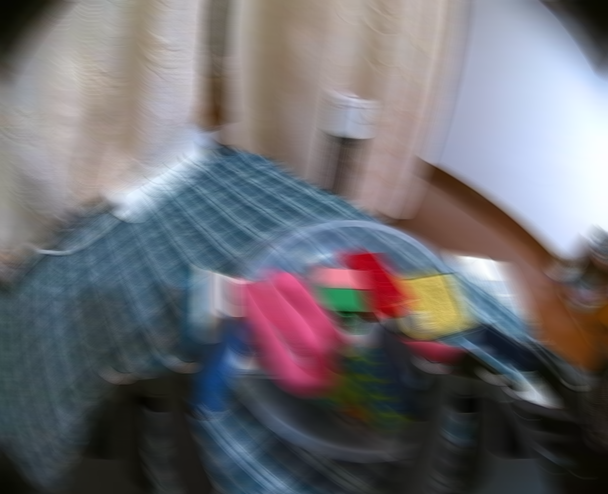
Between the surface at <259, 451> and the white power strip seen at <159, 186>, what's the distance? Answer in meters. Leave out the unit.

0.365

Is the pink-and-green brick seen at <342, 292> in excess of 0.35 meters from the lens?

no

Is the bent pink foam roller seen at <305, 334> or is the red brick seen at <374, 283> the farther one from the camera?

red brick

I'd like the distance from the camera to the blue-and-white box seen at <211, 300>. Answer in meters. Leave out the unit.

0.130

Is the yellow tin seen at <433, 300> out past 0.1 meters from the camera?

yes

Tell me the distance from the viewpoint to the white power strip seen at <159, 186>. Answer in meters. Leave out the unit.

0.304

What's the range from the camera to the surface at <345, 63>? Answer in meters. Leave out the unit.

0.536

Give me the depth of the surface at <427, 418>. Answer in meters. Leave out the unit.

0.049

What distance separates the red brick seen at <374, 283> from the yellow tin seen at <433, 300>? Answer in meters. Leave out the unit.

0.061

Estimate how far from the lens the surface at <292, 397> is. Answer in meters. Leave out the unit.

0.156

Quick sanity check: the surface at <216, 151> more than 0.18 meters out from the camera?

yes

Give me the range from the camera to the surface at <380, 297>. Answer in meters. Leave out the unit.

0.167

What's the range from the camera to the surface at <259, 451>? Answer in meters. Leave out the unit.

0.124

